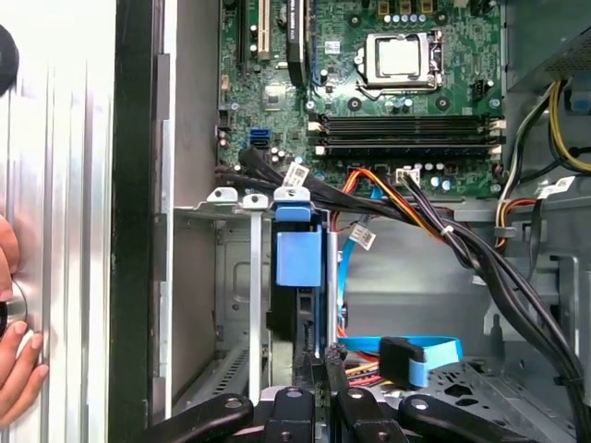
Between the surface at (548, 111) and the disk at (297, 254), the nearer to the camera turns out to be the disk at (297, 254).
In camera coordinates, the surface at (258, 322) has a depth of 180 millimeters.
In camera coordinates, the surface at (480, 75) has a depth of 310 millimeters.
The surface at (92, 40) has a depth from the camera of 354 millimeters.
